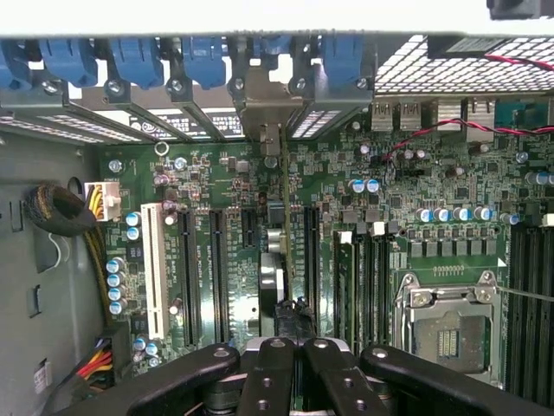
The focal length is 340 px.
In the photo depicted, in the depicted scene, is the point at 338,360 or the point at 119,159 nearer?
the point at 338,360

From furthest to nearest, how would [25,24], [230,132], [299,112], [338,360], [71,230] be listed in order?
[230,132]
[71,230]
[299,112]
[338,360]
[25,24]

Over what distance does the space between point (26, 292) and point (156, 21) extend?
0.150m

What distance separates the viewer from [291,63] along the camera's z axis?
112 mm

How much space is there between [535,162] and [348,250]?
14.7cm

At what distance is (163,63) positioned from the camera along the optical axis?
4.22 inches

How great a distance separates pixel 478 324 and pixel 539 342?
0.048 meters

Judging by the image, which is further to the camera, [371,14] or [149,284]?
[149,284]

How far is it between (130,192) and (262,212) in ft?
0.284

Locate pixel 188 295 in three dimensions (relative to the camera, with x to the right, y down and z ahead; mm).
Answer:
(-59, 55, 226)

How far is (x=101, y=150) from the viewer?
216mm

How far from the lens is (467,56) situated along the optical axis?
97 mm

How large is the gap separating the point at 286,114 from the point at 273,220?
0.055 meters

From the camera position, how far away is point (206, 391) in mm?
93

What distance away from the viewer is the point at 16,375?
15.1cm

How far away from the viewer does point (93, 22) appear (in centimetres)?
7.0

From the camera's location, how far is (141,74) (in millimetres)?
101

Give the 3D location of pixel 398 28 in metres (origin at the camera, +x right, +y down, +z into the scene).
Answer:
(0.026, -0.039, 0.073)

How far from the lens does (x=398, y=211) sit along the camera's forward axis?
229mm

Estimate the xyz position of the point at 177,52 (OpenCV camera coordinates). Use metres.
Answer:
(-0.032, -0.051, 0.108)

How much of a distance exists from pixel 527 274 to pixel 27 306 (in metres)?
0.302

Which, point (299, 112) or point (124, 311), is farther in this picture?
point (124, 311)

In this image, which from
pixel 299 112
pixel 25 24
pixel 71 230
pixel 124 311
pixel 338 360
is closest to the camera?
pixel 25 24
